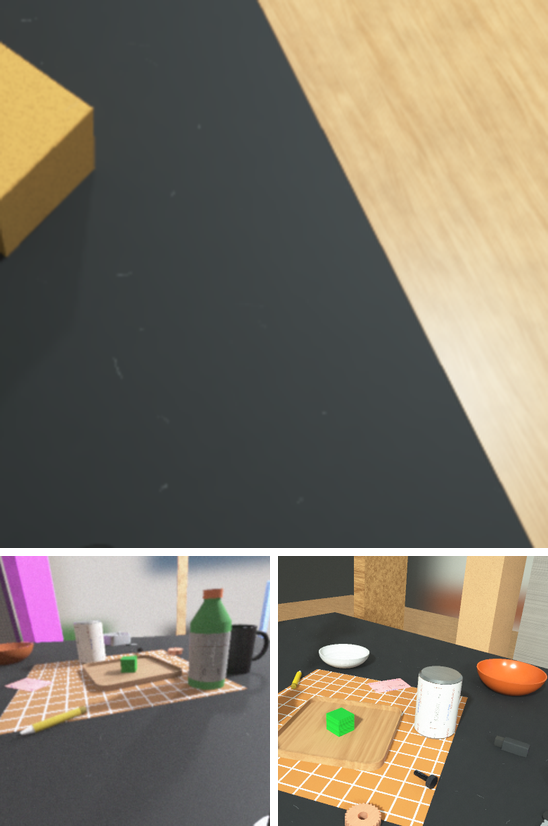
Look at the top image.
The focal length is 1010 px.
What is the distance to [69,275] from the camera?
1.650 ft

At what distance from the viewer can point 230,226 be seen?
528 millimetres

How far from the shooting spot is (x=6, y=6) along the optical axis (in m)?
0.57

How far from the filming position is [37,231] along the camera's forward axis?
510mm

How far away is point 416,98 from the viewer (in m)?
1.65

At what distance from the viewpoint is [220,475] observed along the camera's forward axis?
472 millimetres
